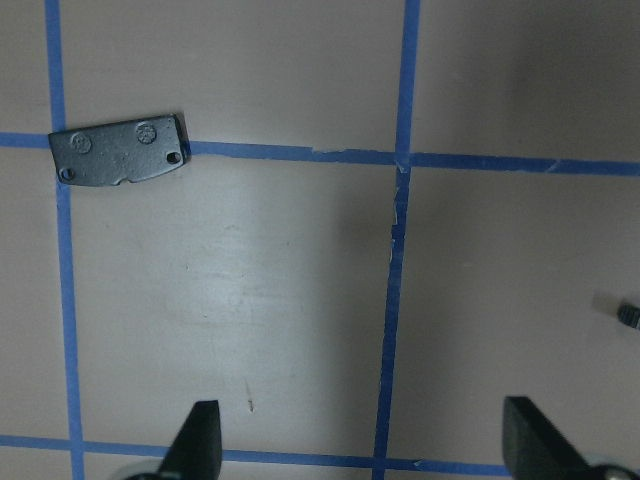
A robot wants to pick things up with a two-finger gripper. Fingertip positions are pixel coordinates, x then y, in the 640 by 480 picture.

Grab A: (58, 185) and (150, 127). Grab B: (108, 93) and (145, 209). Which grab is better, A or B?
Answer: B

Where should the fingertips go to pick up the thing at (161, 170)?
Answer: [[111, 107], [132, 198]]

